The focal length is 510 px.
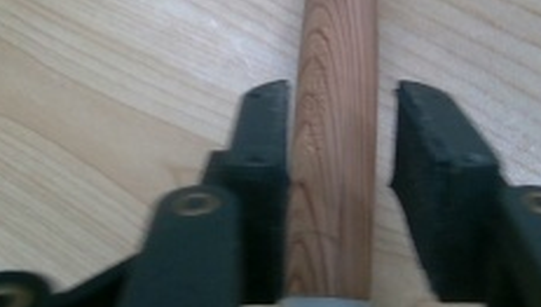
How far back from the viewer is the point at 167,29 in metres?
0.162

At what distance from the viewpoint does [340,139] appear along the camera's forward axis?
0.334 feet

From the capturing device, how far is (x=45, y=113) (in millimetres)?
164

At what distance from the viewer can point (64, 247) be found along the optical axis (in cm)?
15.4

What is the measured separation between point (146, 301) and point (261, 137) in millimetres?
34

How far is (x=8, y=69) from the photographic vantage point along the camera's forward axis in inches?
6.71

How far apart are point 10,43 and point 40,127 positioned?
0.109 feet

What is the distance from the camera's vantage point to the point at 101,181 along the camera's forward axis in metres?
0.156

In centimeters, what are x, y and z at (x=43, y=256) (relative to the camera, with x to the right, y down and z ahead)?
(-6.5, 2.9, 15.5)

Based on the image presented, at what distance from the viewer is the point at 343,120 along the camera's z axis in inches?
4.11

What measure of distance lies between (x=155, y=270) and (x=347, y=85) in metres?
0.064

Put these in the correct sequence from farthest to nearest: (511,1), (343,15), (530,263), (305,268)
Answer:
(511,1), (343,15), (305,268), (530,263)

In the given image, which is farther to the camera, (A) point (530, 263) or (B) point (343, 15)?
(B) point (343, 15)

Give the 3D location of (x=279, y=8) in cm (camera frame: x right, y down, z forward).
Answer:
(0.3, -4.6, 15.7)

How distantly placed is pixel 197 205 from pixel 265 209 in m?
0.010

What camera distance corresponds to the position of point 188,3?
163mm

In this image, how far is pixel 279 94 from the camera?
0.096 metres

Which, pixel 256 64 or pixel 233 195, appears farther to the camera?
pixel 256 64

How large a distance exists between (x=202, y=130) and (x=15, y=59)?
0.228 ft

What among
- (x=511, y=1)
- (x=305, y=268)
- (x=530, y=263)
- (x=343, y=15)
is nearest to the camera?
(x=530, y=263)

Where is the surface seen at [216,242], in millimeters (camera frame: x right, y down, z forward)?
(-6, 11, 65)

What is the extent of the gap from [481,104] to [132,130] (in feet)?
0.337
